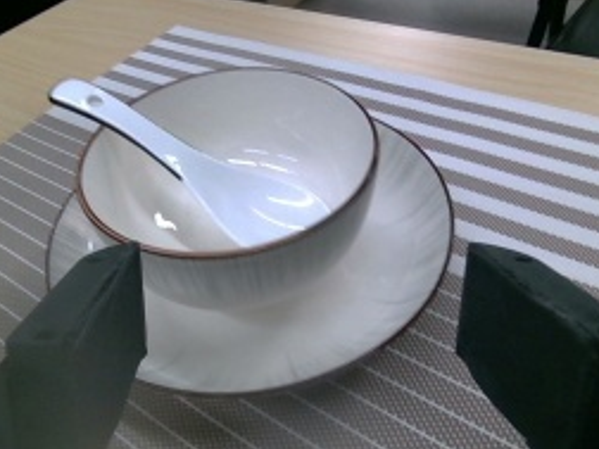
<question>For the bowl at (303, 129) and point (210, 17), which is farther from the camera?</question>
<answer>point (210, 17)</answer>
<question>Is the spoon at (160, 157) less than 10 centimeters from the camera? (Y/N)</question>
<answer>N</answer>
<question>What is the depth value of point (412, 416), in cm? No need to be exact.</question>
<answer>approximately 19 centimeters</answer>
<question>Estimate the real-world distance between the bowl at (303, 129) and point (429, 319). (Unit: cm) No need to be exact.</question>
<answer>approximately 10 centimeters</answer>
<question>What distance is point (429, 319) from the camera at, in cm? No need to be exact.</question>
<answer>approximately 22 centimeters</answer>
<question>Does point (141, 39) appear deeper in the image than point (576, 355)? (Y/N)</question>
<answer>Y</answer>
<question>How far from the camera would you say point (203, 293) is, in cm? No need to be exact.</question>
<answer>approximately 17 centimeters</answer>
